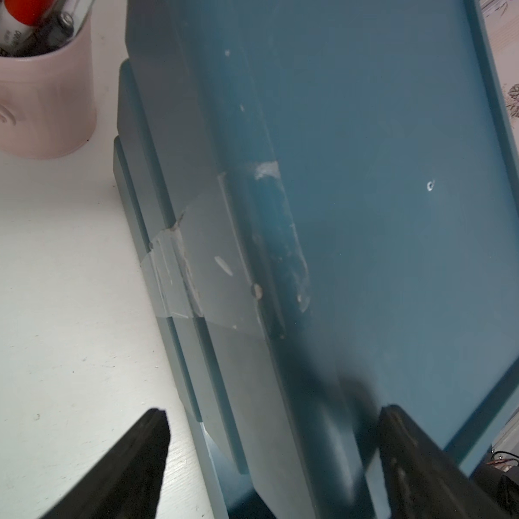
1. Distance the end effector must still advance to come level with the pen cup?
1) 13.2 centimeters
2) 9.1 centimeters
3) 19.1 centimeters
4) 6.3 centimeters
1
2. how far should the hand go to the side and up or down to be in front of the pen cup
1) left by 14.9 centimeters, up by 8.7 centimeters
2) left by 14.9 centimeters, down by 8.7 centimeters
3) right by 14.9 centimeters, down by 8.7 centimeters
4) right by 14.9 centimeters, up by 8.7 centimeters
1
